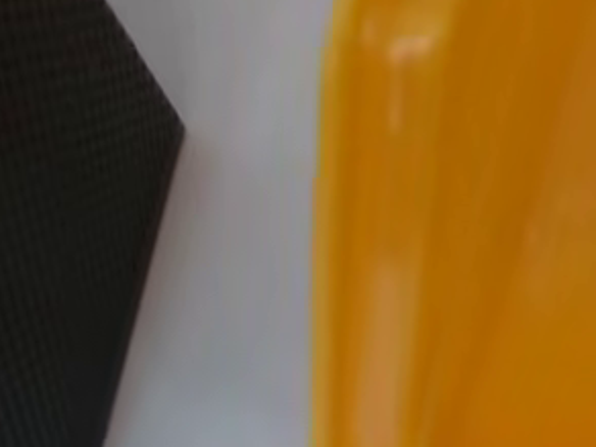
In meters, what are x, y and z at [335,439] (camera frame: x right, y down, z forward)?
(0.004, 0.026, 0.145)

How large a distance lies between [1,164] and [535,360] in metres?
0.100

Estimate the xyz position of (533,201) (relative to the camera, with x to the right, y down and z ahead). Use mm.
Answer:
(43, -4, 223)

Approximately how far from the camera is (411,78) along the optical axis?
0.357ft

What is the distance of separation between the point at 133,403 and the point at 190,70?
0.065 metres

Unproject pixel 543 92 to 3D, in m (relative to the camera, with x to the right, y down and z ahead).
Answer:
(0.045, -0.024, 0.227)

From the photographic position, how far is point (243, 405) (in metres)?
0.220

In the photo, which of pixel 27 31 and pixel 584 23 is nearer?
pixel 27 31

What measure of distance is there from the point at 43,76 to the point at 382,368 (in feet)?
0.216

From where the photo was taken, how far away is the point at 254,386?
0.724 ft

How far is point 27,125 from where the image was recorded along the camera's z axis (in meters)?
0.168

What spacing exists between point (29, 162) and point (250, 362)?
0.221ft

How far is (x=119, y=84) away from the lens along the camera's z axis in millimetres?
200

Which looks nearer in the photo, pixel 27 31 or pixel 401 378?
pixel 401 378

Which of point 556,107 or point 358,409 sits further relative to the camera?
point 556,107

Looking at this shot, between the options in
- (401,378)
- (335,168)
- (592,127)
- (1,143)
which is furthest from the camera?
(592,127)

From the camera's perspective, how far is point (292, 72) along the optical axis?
238 millimetres

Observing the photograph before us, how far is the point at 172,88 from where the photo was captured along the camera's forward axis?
0.241 meters

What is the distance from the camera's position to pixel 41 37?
16.8 centimetres

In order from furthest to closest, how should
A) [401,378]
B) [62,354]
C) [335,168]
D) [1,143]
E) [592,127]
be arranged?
[592,127] > [62,354] > [1,143] > [401,378] > [335,168]

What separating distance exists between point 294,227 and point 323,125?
11.8cm

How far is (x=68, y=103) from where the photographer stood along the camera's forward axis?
18.1cm
